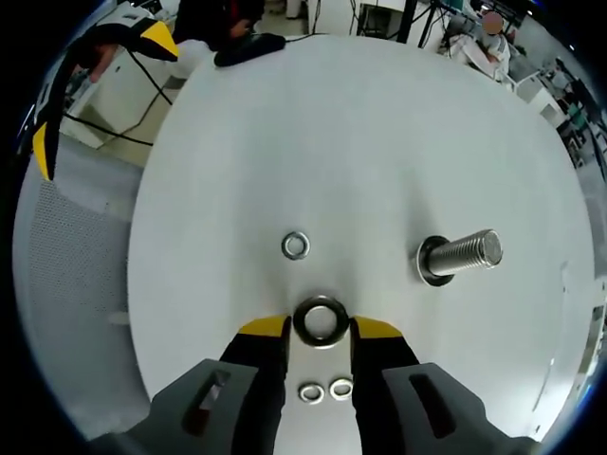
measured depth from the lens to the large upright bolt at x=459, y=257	8 centimeters
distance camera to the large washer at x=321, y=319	12 centimeters
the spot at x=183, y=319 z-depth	12 centimeters
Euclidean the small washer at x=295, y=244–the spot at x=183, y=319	11 centimeters
